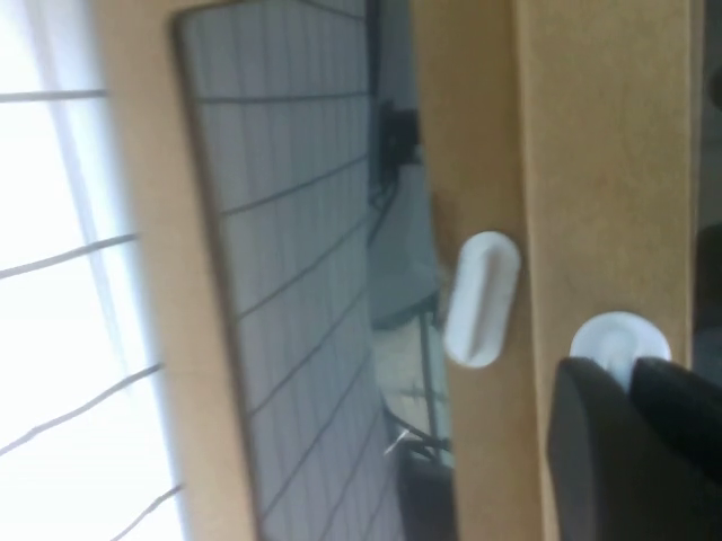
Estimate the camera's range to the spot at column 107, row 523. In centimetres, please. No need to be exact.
24 cm, roughly.
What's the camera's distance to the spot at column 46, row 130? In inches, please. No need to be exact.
The camera is 8 in from the spot at column 46, row 130.
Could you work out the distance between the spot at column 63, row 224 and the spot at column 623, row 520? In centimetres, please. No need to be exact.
My estimate is 20 cm.
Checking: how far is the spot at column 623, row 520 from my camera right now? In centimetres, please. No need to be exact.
Maybe 7 cm.
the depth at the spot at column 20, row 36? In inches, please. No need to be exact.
Around 8 in.
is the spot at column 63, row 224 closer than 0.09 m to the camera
No.
